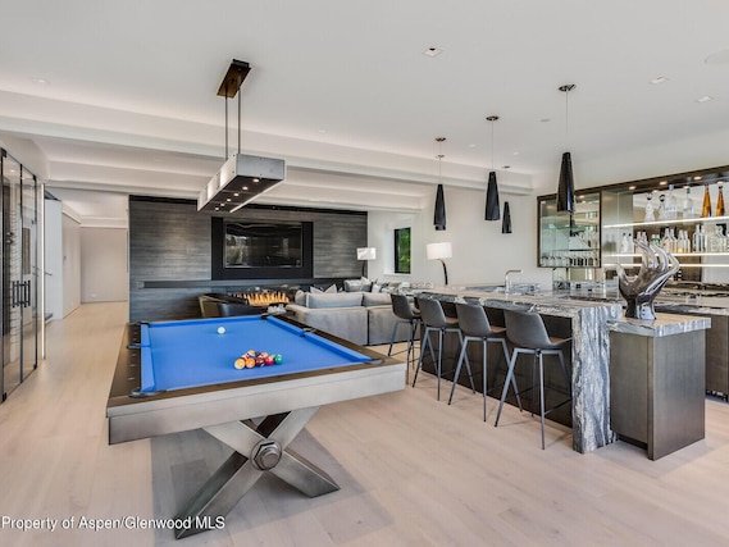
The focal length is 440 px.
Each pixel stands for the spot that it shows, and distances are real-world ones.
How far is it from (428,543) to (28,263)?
540 cm

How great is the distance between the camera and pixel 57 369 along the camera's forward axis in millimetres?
5535

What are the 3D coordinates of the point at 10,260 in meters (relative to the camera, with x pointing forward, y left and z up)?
(4.53, 3.68, 0.13)

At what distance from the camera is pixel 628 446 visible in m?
3.28

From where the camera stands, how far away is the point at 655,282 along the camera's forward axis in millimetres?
3294

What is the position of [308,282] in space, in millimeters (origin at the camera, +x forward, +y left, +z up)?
(11220, 1443, -228)

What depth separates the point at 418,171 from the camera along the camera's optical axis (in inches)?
262

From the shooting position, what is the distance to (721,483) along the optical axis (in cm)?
273

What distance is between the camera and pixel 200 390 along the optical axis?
1904 mm

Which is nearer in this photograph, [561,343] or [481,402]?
[561,343]

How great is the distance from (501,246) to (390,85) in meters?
5.34

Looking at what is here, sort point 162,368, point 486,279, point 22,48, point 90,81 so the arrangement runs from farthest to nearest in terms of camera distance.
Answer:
1. point 486,279
2. point 90,81
3. point 22,48
4. point 162,368

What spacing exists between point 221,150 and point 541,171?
5544 millimetres

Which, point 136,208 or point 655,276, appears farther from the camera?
point 136,208

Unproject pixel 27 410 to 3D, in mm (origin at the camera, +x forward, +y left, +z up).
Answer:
(4031, 3117, -1268)

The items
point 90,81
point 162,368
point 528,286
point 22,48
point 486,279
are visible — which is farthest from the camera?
point 486,279

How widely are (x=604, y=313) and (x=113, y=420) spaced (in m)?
3.22

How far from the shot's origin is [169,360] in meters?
2.68

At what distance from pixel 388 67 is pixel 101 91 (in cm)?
267

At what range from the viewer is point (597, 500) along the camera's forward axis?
2536mm

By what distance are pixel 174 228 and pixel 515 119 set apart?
740cm

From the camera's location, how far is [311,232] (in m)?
11.3
